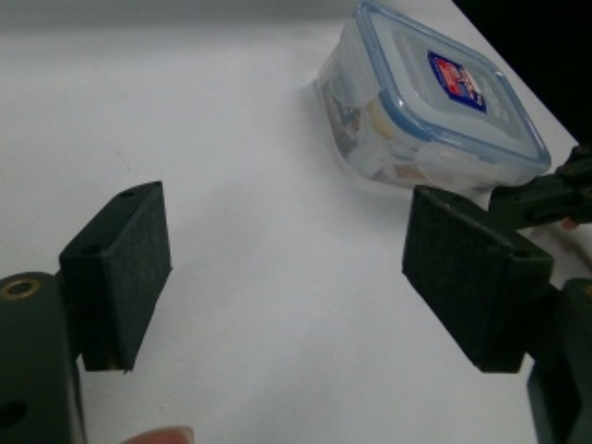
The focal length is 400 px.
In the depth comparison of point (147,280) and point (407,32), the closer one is point (147,280).
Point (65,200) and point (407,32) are 18.8 cm apart.
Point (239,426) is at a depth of 12.6 cm.
